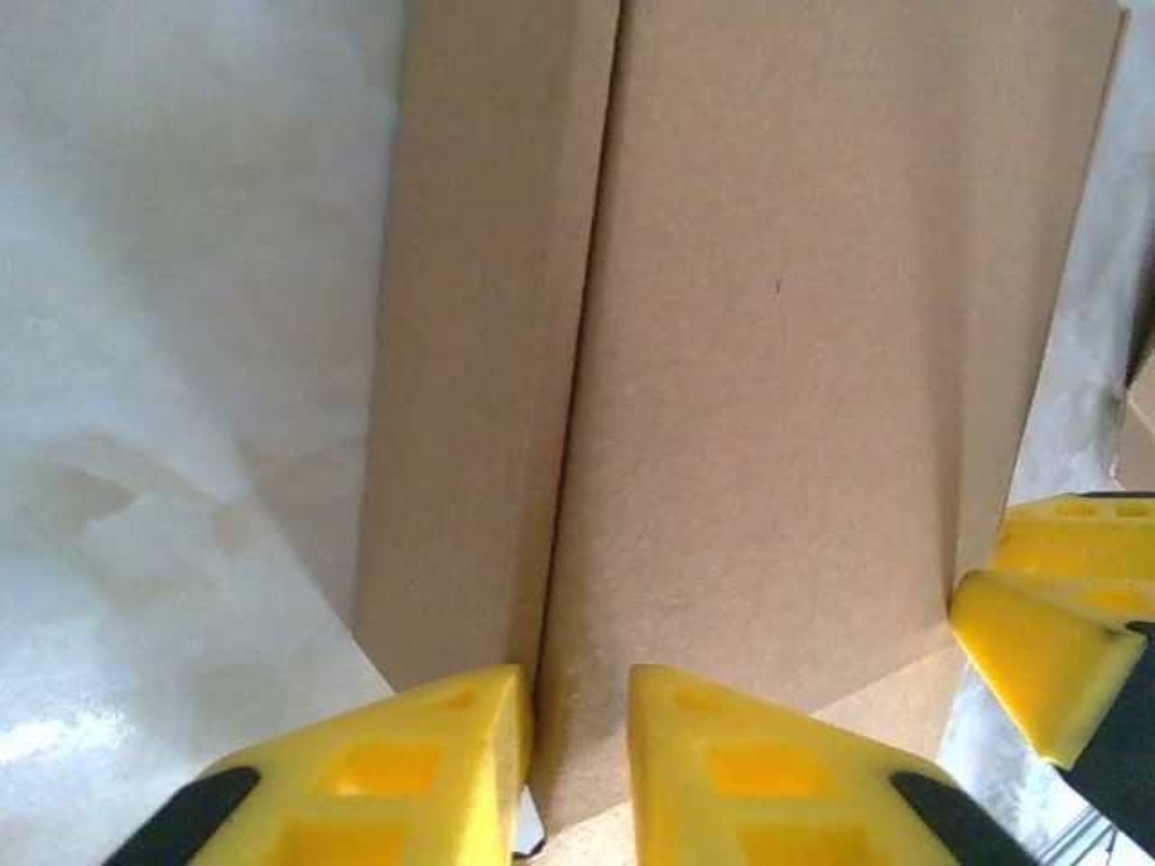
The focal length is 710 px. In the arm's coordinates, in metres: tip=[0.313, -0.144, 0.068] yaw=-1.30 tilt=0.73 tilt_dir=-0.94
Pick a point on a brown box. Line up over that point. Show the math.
Brown box: pixel (823, 230)
Spot straight below the gripper: (571, 698)
Offset right in the image ≈ 0.046 m
Offset up in the image ≈ 0.062 m
Image right, in the arm's axes = (cos(yaw), sin(yaw)) = (cos(-1.30), sin(-1.30)) = (0.267, -0.964)
Image up, in the arm's axes = (-sin(yaw), cos(yaw)) = (0.964, 0.267)
Move = offset right · image right + offset up · image up = 0.046 · (0.267, -0.964) + 0.062 · (0.964, 0.267) = (0.072, -0.028) m
Goal = tip + move = (0.313, -0.144) + (0.072, -0.028) = (0.385, -0.172) m
Distance to move = √(0.072² + (-0.028)²) = 0.077 m
Already lined up (within 0.02 m)? 0.077 ≥ 0.02, so no
